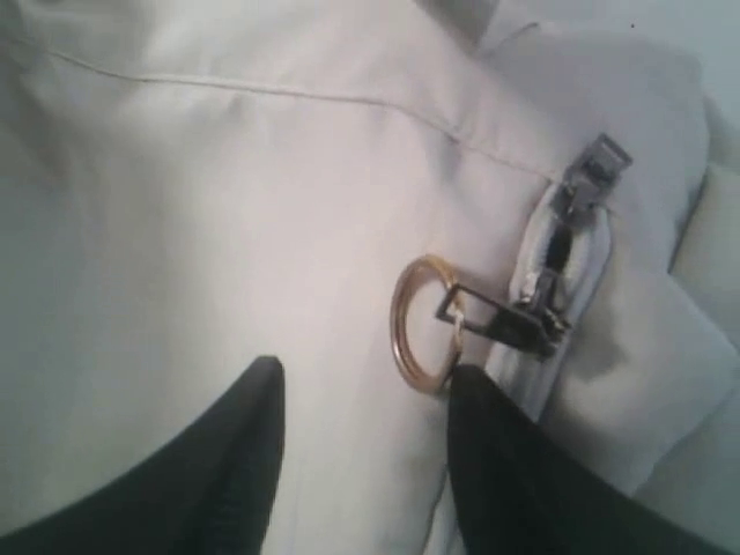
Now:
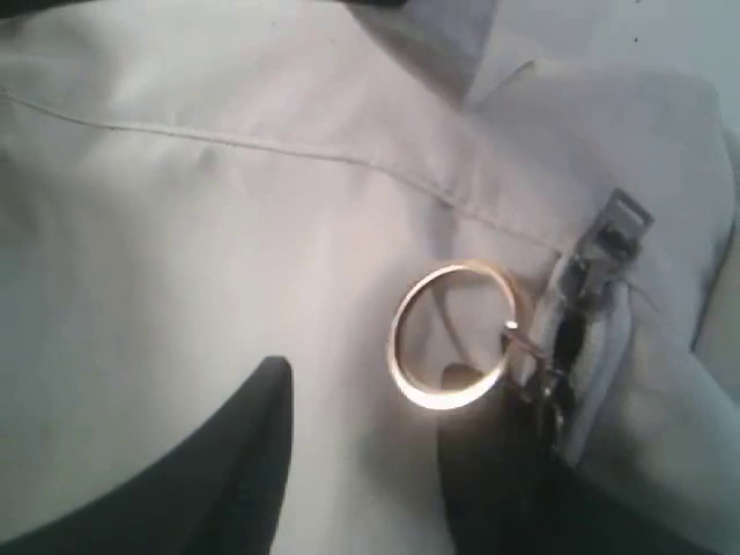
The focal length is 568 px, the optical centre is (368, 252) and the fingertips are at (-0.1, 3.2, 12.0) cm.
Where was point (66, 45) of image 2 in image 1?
[102, 1]
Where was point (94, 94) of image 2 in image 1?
[128, 47]
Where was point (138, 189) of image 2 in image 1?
[166, 137]
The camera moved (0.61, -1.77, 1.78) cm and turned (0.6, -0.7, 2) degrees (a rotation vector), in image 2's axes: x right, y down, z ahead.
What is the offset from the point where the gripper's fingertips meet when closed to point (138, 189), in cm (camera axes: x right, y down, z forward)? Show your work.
Same point in image 1: (166, 137)
Lens distortion: small
Corrected for the turn = (166, 137) rotated by (-0.6, 0.7, -2) degrees = (170, 151)
Shift in y = 151 - 189 = -38 px
Pixels from centre = 151 - 252 = -101 px
Depth = (focal length · move down - pixels from centre · move ahead) / shift = (568 · (-1.77) - (-101) · 1.78) / (-38) = (-1005.36 - (-179.78)) / (-38) = -825.58 / (-38) = 21.7 cm
Right of the camera = (x - centre x) · depth / focal length = (138 - 368) · 21.7 / 568 = -8.8 cm
Down from the camera = (y - centre y) · depth / focal length = (189 - 252) · 21.7 / 568 = -2.4 cm
Offset = (right, down, depth) - fingertips = (-8.8, -2.4, 21.7) - (-0.1, 3.2, 12.0) = (-8.7, -5.6, 9.7) cm
If I closed now, would that point be between the fingertips? no
